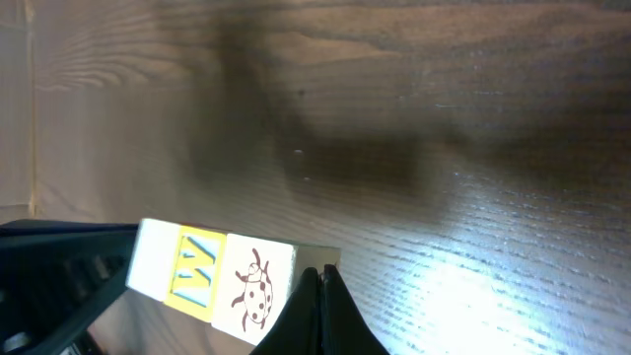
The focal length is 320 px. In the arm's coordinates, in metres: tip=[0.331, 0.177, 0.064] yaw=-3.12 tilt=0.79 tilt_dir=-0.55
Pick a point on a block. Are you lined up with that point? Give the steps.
Block: at (222, 275)
Going straight down, the gripper lands at: (412, 247)
Error right in the picture ≈ -0.030 m
Error up in the picture ≈ 0.001 m
Picture right, in the arm's axes = (cos(yaw), sin(yaw)) = (cos(-3.12), sin(-3.12)) = (-1.000, -0.022)
Picture up, in the arm's axes = (-sin(yaw), cos(yaw)) = (0.022, -1.000)
Move = error right × picture right + error up × picture up = -0.030 × (-1.000, -0.022) + 0.001 × (0.022, -1.000) = (0.030, 0.000) m
Target = tip + move = (0.331, 0.177) + (0.030, 0.000) = (0.361, 0.177) m
Distance to move = √(0.030² + 0.000²) = 0.030 m
Lined up (within 0.02 m)? 0.030 ≥ 0.02, so no
